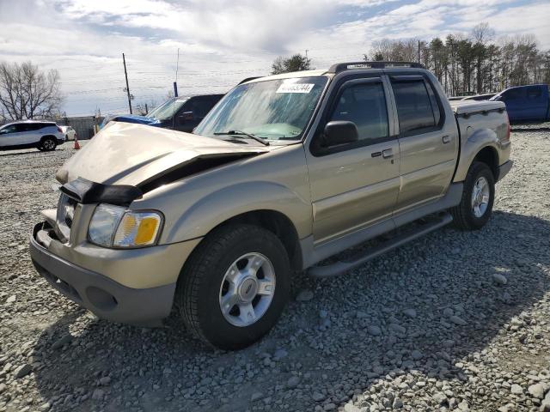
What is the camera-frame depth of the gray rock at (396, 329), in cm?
304.9
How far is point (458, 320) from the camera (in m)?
3.111
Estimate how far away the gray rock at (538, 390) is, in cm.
235.9
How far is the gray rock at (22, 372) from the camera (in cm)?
275.8
